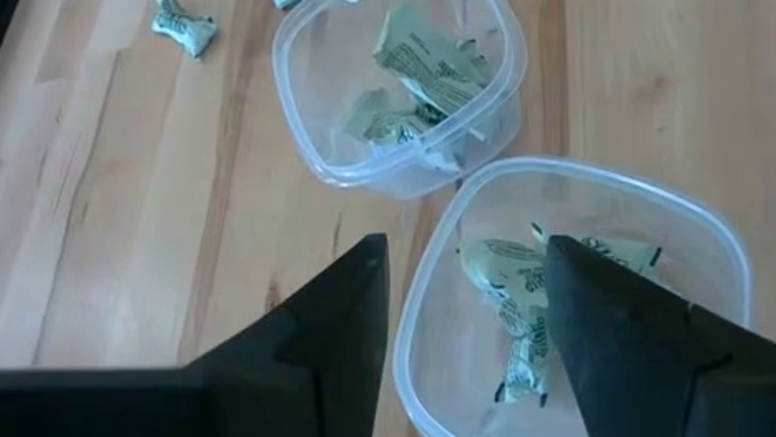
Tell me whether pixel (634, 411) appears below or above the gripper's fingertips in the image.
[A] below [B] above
A
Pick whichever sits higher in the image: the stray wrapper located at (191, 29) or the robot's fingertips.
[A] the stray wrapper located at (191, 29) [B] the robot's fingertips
A
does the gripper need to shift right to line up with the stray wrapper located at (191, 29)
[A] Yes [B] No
B
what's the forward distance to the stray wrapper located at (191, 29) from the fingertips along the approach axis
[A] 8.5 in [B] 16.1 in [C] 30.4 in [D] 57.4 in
A
